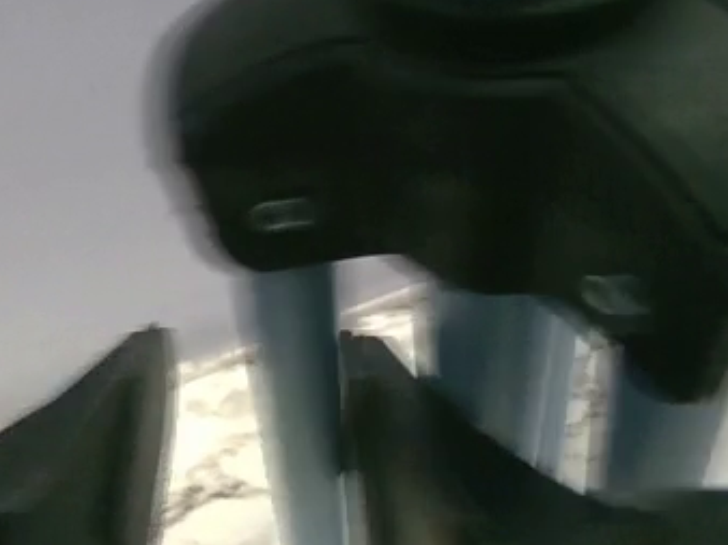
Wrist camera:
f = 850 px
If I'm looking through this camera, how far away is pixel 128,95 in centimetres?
~36.9 cm
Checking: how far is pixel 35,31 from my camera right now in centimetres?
~33.5 cm
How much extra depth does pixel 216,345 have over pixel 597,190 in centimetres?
~36.4 cm
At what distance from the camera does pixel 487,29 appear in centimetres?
~11.8 cm
